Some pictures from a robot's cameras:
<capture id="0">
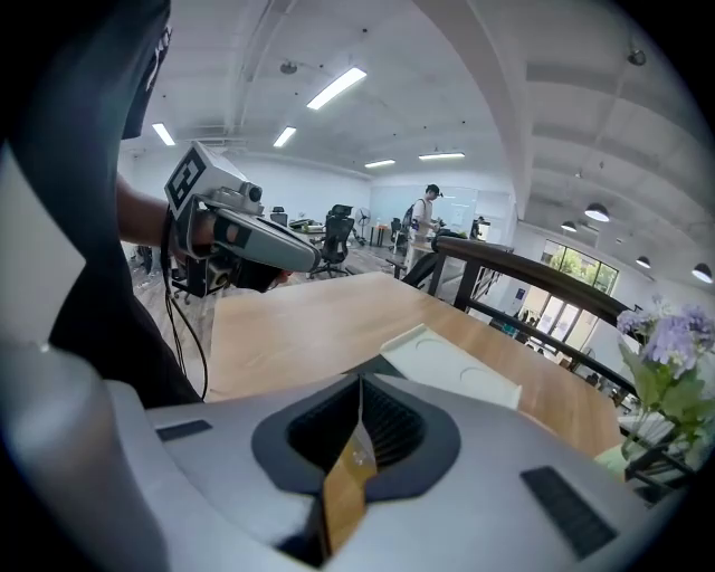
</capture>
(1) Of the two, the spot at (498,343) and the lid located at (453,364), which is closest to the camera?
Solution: Of the two, the spot at (498,343) and the lid located at (453,364), the one nearest the camera is the lid located at (453,364).
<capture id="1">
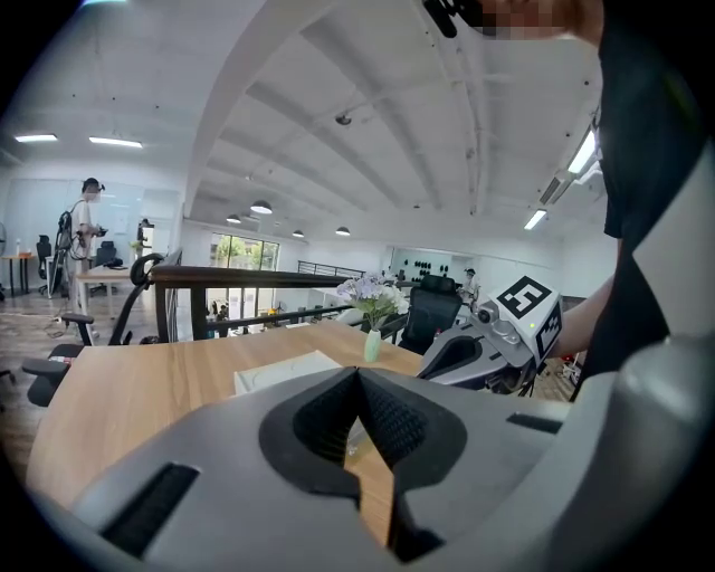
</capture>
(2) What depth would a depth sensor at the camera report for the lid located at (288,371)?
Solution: The camera is separated from the lid located at (288,371) by 0.374 m.
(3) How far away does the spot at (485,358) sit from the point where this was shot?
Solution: Measured from the camera, the spot at (485,358) is 0.158 m away.
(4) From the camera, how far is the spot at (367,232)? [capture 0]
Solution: In camera coordinates, the spot at (367,232) has a depth of 5.974 m.
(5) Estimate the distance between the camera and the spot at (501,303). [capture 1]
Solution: The spot at (501,303) sits 0.173 m from the camera.
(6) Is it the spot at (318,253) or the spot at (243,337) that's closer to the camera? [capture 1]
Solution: Between the spot at (318,253) and the spot at (243,337), the one closer to the camera is the spot at (243,337).
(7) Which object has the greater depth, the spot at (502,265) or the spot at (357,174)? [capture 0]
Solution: Of the spot at (502,265) and the spot at (357,174), the camera is farther from the spot at (357,174).
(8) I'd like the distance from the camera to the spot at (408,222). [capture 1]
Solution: The spot at (408,222) appears at a camera distance of 5.739 m.
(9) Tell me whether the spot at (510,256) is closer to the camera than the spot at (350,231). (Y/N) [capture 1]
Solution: Y
